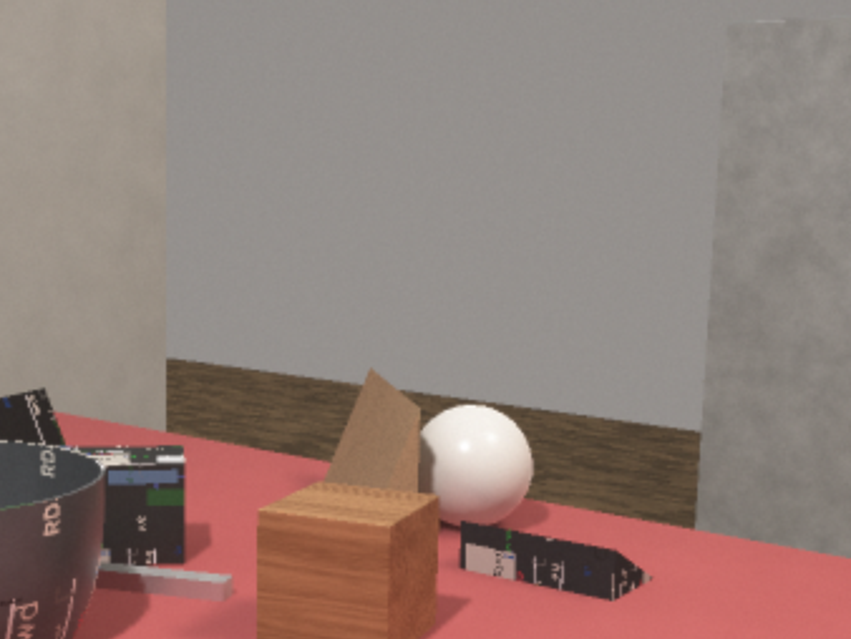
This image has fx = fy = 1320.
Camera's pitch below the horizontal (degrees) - 6 degrees
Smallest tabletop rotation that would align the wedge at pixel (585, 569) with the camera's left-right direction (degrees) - 33 degrees
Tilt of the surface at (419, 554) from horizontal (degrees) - 90 degrees
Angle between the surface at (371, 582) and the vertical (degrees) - 0 degrees
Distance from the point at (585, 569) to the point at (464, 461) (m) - 0.11 metres
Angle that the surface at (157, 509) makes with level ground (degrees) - 90 degrees
